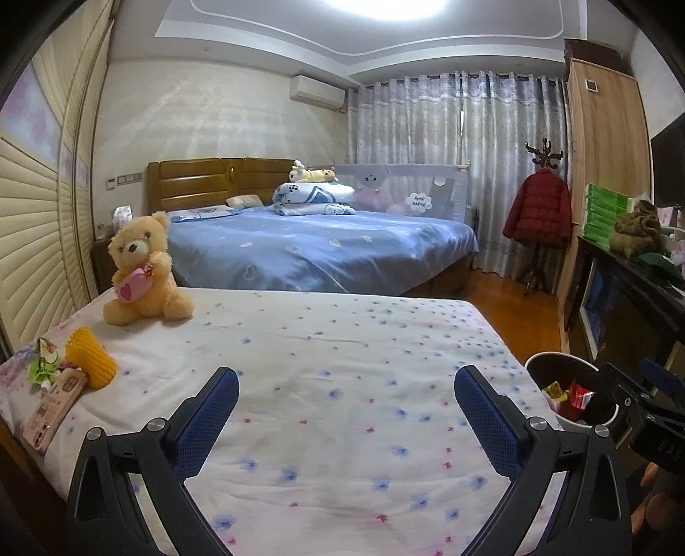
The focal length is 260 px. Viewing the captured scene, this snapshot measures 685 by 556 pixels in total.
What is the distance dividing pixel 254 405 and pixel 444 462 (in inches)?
7.67

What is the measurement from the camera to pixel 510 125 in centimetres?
174.9

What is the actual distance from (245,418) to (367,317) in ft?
0.870

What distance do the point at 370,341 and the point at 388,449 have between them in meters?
0.186

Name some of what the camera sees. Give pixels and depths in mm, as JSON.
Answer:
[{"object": "bear", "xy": [143, 267], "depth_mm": 351}]

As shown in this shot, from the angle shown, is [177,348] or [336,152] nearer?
[177,348]

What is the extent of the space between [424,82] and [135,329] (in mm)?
3221

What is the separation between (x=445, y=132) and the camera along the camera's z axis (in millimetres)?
2222

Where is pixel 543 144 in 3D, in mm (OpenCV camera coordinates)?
(1748, -1328, 1573)

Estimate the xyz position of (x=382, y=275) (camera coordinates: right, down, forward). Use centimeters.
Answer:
(12.1, -6.1, 87.3)

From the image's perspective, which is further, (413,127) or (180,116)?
(413,127)

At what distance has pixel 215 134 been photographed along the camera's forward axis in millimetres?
1949

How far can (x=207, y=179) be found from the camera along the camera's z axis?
2.012 meters

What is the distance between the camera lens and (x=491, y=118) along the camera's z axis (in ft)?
6.057

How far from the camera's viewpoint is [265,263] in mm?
617

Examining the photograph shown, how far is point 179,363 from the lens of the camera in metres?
0.294

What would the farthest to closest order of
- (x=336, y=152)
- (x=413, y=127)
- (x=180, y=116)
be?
1. (x=336, y=152)
2. (x=413, y=127)
3. (x=180, y=116)

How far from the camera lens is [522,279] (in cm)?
214.4
